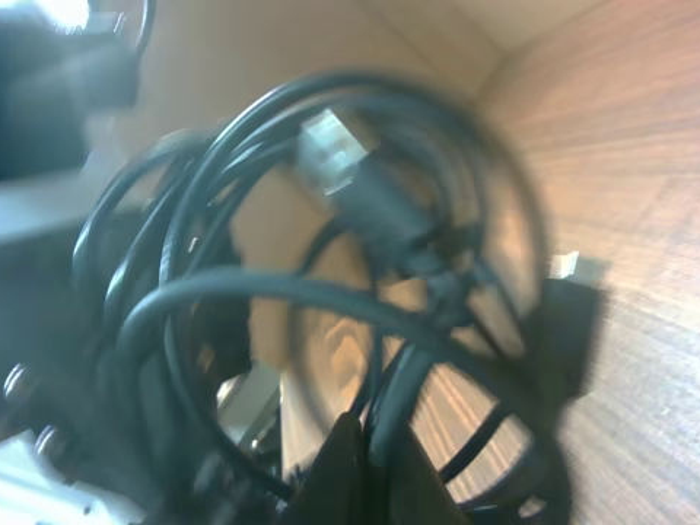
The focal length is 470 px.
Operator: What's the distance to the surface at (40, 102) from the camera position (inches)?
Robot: Close to 4.7 in.
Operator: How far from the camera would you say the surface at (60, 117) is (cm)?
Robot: 12.5 cm or so.
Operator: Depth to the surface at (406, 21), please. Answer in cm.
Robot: The surface at (406, 21) sits about 88.2 cm away.
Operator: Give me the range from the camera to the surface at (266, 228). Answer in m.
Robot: Roughly 0.897 m from the viewpoint.
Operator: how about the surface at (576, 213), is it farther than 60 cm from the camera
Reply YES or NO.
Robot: NO
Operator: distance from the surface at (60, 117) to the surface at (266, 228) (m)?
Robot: 0.776 m
